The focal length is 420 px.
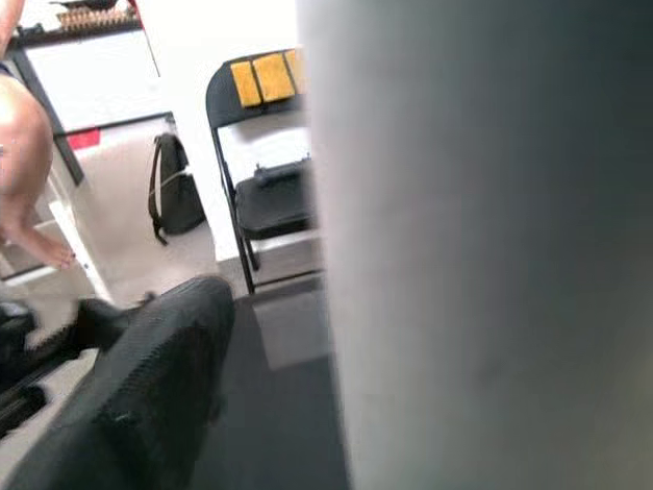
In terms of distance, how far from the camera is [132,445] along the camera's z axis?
0.061m

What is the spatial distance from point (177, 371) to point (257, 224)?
35.25 inches

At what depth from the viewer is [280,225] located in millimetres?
941

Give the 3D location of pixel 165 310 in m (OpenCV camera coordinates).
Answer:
(-0.030, 0.012, 0.077)

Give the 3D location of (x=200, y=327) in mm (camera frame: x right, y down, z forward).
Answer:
(-23, 15, 78)

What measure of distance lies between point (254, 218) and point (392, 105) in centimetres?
96.7

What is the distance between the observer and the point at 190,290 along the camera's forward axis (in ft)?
0.276

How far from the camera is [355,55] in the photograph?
0.033 metres

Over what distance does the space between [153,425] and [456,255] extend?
0.054 metres

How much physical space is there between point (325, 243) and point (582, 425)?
2.8cm

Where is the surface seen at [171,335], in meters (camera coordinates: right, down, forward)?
(-0.027, 0.015, 0.072)

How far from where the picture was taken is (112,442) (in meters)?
0.060

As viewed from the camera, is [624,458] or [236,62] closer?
[624,458]

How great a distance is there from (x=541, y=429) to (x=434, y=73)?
32 mm

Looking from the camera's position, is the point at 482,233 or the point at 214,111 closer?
the point at 482,233

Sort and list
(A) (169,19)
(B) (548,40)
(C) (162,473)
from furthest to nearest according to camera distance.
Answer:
(A) (169,19) > (C) (162,473) > (B) (548,40)

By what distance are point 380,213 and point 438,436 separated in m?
0.022

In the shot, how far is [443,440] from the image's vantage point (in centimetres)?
4.0

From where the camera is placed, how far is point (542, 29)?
30 millimetres

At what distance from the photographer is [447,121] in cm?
3.2

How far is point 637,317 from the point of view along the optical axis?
0.111 feet

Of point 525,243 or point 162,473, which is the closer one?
point 525,243

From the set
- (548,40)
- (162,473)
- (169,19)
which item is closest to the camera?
(548,40)
